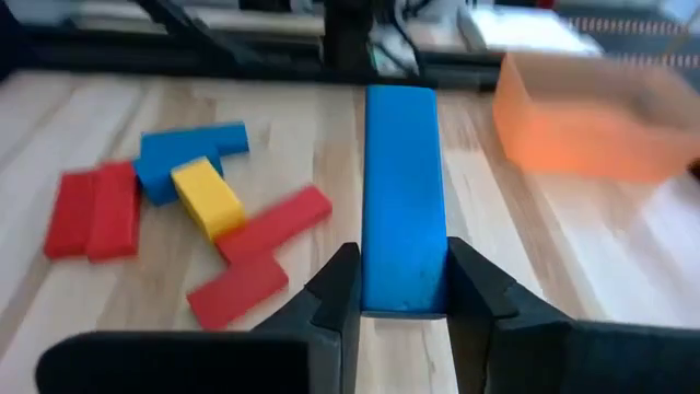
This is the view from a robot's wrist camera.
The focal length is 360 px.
Of the spot at pixel (676, 26) and the spot at pixel (83, 210), the one nearer the lens is the spot at pixel (83, 210).
The estimated depth of the spot at pixel (510, 315) from the camera is 0.063 m.
The distance separating the spot at pixel (593, 103) and the spot at pixel (676, 26) is roughly 3.541 m.
From where the picture was taken, the spot at pixel (593, 103) is about 0.432 m away.
Of the spot at pixel (259, 278) and the spot at pixel (213, 85), the one in front from the camera's view is the spot at pixel (259, 278).
From the lens, the spot at pixel (317, 232) is about 0.283 m away.
The vector from the spot at pixel (213, 85) to the spot at pixel (510, 315) has a length of 0.411 m.
